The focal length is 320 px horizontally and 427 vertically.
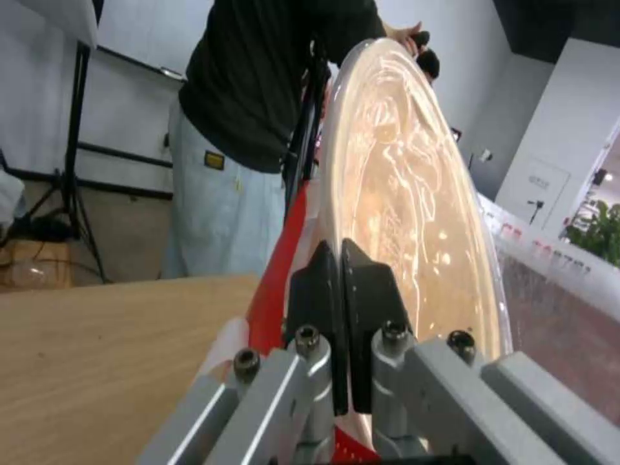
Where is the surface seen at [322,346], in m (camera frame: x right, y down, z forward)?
(0.004, 0.025, 0.097)

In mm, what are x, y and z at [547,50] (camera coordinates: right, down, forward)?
(3018, -1780, 3915)

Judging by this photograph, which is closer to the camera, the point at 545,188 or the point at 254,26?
the point at 254,26

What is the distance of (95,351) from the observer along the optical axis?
14.56 inches

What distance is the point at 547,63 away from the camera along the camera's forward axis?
3.978 meters

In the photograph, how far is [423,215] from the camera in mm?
220

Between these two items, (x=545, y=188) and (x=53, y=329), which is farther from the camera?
(x=545, y=188)

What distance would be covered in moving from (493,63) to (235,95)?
14.727 ft

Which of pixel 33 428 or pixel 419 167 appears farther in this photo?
pixel 33 428

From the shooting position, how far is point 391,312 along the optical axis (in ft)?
0.346

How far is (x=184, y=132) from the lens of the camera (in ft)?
2.536

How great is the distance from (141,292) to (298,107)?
531 mm

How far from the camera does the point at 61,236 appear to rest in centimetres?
167.9

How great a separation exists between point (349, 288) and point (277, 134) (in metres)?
0.711

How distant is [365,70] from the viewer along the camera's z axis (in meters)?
0.174

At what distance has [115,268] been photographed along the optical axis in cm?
176.7

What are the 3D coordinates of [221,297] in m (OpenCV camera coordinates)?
(-0.151, 0.078, 0.548)

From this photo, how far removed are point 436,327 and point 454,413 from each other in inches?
6.20

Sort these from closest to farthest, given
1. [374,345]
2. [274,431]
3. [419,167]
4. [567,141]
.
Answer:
1. [274,431]
2. [374,345]
3. [419,167]
4. [567,141]

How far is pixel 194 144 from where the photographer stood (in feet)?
2.509

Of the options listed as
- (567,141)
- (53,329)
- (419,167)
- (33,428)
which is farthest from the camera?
(567,141)

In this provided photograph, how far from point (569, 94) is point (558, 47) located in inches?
23.60

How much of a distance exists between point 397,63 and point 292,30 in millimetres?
602
